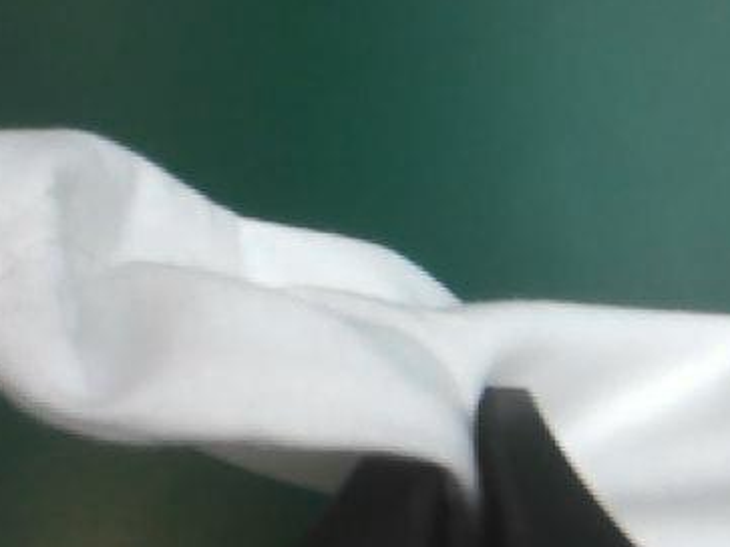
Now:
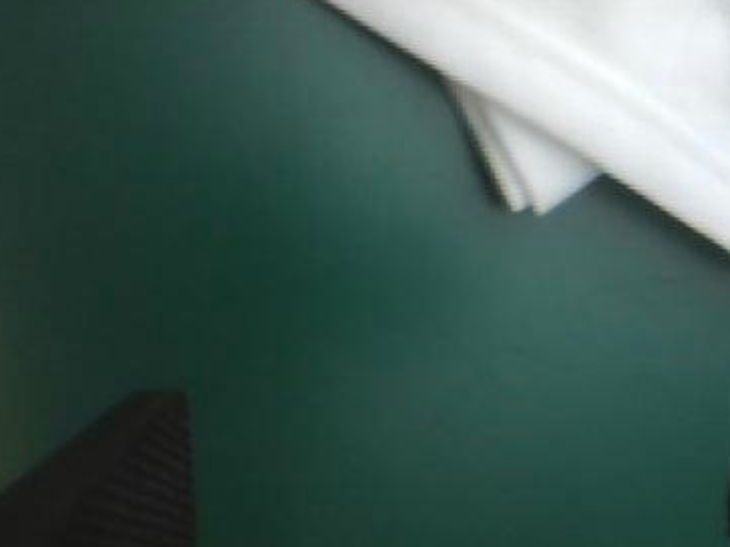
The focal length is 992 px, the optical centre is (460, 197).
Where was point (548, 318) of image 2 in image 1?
out of view
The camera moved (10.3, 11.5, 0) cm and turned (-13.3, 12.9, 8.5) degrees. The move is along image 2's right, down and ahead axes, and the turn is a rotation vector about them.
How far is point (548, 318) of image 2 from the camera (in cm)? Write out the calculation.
Same point in image 1: out of view, so can't triangulate
Depth ≈ 25.8 cm
